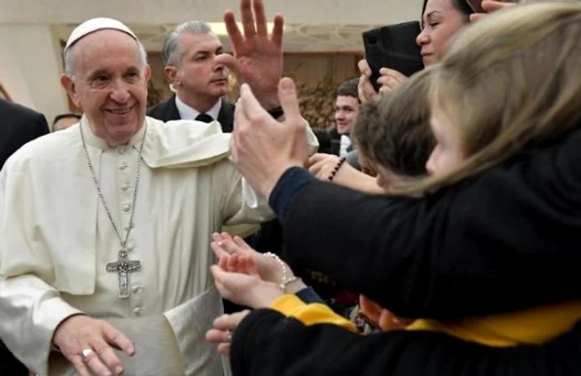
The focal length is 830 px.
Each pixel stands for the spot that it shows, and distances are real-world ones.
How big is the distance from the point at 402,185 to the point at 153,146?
1.22 metres

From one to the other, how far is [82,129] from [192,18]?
232 inches

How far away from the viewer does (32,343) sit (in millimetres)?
1932

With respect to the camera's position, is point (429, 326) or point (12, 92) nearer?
point (429, 326)

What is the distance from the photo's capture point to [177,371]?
203 cm

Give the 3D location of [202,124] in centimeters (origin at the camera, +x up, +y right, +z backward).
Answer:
(17, -24, -225)

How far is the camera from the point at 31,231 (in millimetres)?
2059

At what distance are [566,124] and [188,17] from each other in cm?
725

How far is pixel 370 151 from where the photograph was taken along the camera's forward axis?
130cm

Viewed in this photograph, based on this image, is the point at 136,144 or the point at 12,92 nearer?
the point at 136,144

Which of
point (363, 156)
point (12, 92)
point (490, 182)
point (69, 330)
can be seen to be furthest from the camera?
point (12, 92)

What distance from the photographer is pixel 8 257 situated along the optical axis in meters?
2.02

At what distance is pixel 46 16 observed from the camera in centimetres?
755

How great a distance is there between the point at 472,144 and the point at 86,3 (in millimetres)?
7193

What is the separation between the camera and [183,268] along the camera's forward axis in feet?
6.80

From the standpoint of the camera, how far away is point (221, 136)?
7.07 ft

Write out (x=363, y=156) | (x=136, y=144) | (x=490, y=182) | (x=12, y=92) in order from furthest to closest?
(x=12, y=92)
(x=136, y=144)
(x=363, y=156)
(x=490, y=182)

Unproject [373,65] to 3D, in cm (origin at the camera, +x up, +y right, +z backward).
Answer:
(31, 21, -213)

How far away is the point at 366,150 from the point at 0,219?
1190 millimetres

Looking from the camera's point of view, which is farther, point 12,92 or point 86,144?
point 12,92

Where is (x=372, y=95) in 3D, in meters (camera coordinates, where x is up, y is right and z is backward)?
(0.23, 0.20, -2.09)

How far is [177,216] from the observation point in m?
2.09

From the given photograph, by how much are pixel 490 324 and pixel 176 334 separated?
1153 mm
